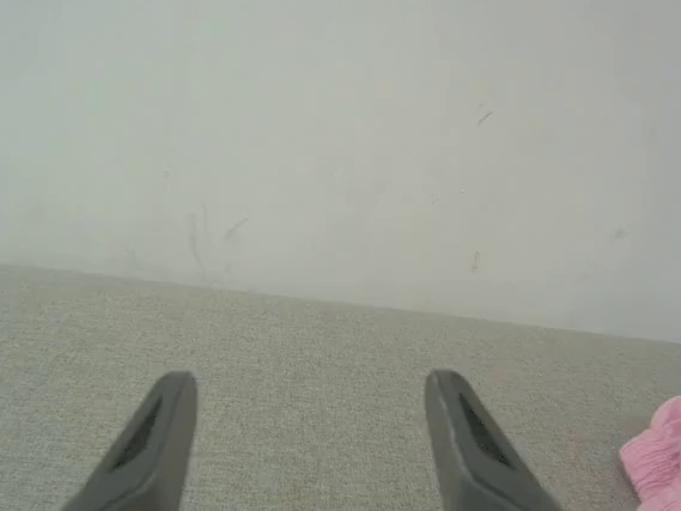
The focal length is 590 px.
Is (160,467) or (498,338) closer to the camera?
(160,467)

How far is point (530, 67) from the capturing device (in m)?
0.493

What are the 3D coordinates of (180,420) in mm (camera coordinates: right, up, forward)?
(-25, -26, 91)

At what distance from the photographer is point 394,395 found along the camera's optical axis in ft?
1.018

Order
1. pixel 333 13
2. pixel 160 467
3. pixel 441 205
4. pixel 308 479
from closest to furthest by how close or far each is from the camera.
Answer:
1. pixel 160 467
2. pixel 308 479
3. pixel 333 13
4. pixel 441 205

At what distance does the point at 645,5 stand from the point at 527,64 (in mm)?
97

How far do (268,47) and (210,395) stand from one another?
0.306 m

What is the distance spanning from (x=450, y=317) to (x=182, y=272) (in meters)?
0.275

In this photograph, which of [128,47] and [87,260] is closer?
[128,47]

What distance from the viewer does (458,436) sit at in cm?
8.6

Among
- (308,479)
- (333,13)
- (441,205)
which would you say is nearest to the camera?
(308,479)

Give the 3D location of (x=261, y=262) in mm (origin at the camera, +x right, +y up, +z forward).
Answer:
(-77, -9, 568)

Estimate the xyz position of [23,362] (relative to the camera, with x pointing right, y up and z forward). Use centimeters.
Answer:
(-16.6, -5.6, 30.0)

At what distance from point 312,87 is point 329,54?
1.16 inches

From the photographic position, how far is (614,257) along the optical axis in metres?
0.569

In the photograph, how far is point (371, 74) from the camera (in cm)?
49.5

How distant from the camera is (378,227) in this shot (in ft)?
1.815

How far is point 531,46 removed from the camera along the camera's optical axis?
0.485 m

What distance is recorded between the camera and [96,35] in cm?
47.9

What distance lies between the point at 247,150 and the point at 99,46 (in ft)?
0.463

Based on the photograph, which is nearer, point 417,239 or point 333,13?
point 333,13

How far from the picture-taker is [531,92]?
501mm

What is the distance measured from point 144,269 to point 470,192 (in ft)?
1.038
